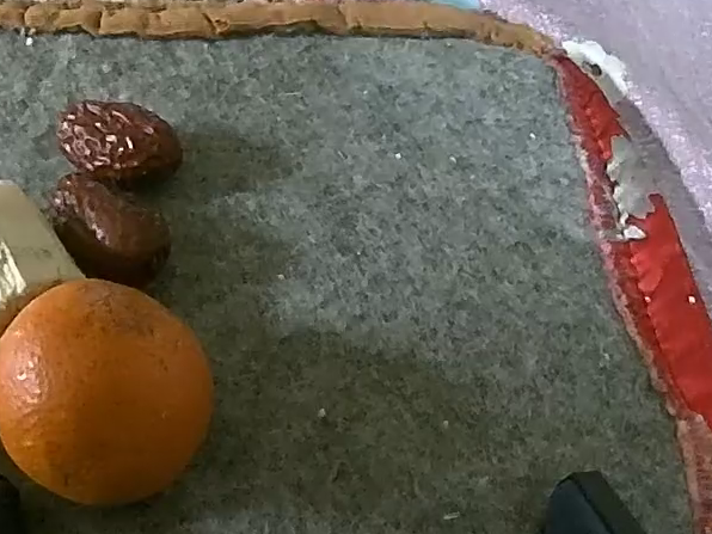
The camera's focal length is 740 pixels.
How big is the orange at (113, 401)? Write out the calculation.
Physical size ≈ 3.4 cm
Opposite edges: (2, 335), (196, 451)
Size in pixels = √((196 - 2)² + (451 - 335)²) = 226 px
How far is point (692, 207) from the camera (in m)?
0.157
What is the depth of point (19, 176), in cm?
16.4
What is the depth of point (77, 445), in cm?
10.0
